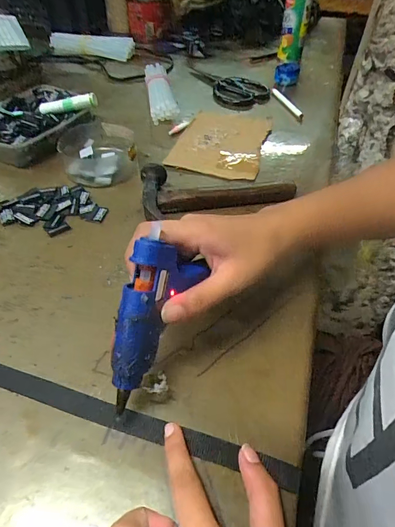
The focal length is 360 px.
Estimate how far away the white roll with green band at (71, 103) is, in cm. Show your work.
Edge pixels: (39, 111), (96, 98)
Real size: about 8.5 cm
Size in pixels = sqrt((96 - 39)^2 + (111 - 98)^2) = 58 px
Distance = focal length * real size / size in pixels = 360 * 8.5 / 58 = 52.8 cm
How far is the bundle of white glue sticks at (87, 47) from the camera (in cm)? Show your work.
Edge pixels: (50, 45), (135, 49)
Real size: about 18.3 cm
Size in pixels = sqrt((135 - 50)^2 + (49 - 45)^2) = 85 px
Distance = focal length * real size / size in pixels = 360 * 18.3 / 85 = 77.5 cm
